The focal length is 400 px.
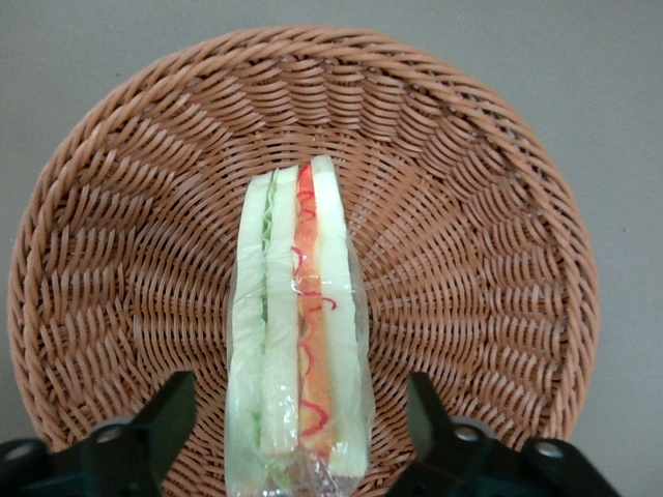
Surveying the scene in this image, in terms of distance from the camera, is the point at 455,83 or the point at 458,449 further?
the point at 455,83

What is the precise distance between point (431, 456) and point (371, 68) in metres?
0.164

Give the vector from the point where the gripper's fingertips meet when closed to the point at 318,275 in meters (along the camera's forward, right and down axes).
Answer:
(0.000, 0.006, -0.043)

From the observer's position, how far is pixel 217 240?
237mm

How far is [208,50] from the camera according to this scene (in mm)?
181

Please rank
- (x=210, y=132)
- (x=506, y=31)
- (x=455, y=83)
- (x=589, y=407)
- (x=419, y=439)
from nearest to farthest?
1. (x=419, y=439)
2. (x=455, y=83)
3. (x=210, y=132)
4. (x=506, y=31)
5. (x=589, y=407)

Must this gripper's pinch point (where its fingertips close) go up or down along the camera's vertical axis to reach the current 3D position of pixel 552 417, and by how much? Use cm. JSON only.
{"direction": "down", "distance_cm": 3.0}

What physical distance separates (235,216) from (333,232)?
8.1cm

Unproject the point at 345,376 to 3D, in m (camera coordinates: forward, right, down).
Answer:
(0.143, 0.004, 0.044)

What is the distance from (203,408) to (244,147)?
0.161 meters

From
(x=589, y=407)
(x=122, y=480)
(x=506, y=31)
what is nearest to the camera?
(x=122, y=480)

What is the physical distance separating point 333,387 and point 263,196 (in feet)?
0.326

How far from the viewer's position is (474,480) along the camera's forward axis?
9.1cm

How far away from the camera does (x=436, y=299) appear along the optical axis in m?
0.239

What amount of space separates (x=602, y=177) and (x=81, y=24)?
32.6cm

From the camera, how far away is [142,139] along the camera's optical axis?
0.200 meters

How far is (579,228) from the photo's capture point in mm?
191

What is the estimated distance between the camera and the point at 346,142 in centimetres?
22.8

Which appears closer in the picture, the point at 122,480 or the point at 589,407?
the point at 122,480

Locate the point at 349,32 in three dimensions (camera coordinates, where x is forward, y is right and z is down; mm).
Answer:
(180, 7, -100)

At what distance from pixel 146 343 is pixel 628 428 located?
31.9cm

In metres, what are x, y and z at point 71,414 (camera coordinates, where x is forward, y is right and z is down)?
(0.215, -0.141, 0.087)

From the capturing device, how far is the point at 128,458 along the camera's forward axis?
0.319ft

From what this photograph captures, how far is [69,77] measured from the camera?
0.237 m

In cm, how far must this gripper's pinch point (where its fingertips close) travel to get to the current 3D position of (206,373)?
10.8

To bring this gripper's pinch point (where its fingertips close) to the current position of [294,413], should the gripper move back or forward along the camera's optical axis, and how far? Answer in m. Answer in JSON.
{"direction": "back", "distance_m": 0.030}

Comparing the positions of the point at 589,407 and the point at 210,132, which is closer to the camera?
the point at 210,132
